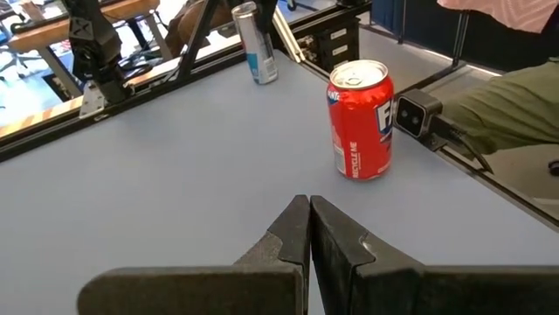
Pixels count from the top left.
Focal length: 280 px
Q: If you set aside whichever of the slim blue-and-silver can at 255,39 and the red can at 360,92 is farther from the camera, is the red can at 360,92 what remains?
A: Yes.
Q: If detections are sorted by top-left-origin y in ascending order, which comes first, the red can at 360,92 or the slim blue-and-silver can at 255,39?
A: The slim blue-and-silver can.
Q: Would it be a mistake to say the red can at 360,92 is farther from the camera than the slim blue-and-silver can at 255,39?
A: Yes.
Q: Does nudging the slim blue-and-silver can at 255,39 toward the right edge of the picture mean closing in on the red can at 360,92 sideways?
A: Yes.
Q: Suppose something hits the slim blue-and-silver can at 255,39 on the side next to the red can at 360,92. Does the slim blue-and-silver can at 255,39 move right or left in the image?
A: Left.
